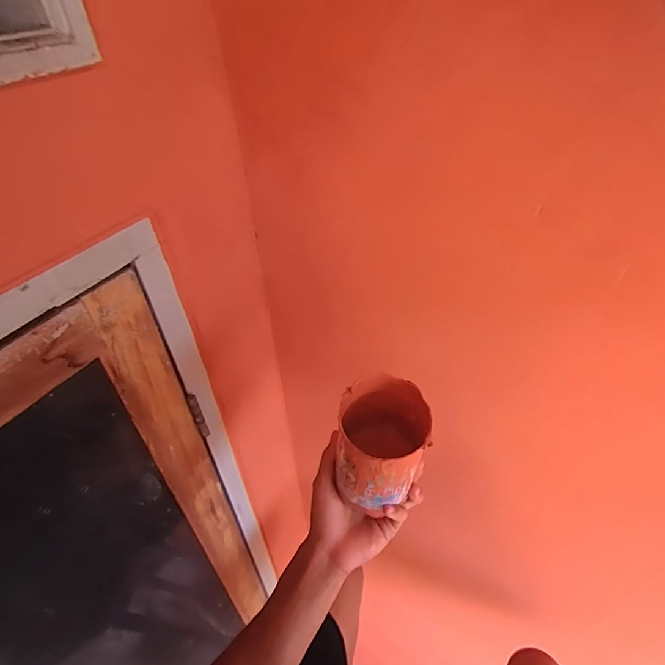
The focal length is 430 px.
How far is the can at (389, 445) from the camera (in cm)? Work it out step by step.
Edges: (380, 375), (380, 513)
Real size: about 13.4 cm
Size in pixels = 513 - 375 = 138 px
Depth = focal length * real size / size in pixels = 430 * 13.4 / 138 = 41.8 cm
